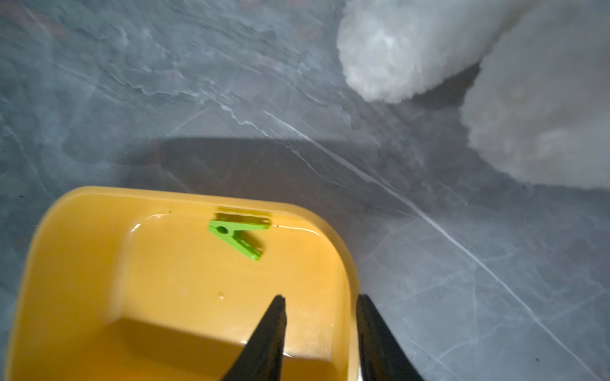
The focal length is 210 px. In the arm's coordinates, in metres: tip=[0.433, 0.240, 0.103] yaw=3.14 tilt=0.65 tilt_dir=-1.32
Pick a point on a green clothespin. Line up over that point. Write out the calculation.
Green clothespin: pixel (227, 230)
Going straight down, the gripper lands at: (333, 269)
Gap right in the picture: about -0.092 m
Gap up in the picture: about 0.028 m
Picture right, in the arm's axes = (cos(yaw), sin(yaw)) = (cos(3.14), sin(3.14)) = (-1.000, 0.002)
Picture up, in the arm's axes = (-sin(yaw), cos(yaw)) = (-0.002, -1.000)
Move = gap right * picture right + gap up * picture up = -0.092 * (-1.000, 0.002) + 0.028 * (-0.002, -1.000) = (0.092, -0.028) m
Target = tip + move = (0.433, 0.240) + (0.092, -0.028) = (0.525, 0.212) m
Distance to move = sqrt(0.092^2 + (-0.028)^2) = 0.096 m
Lined up already (within 0.02 m)? 0.096 >= 0.02, so no
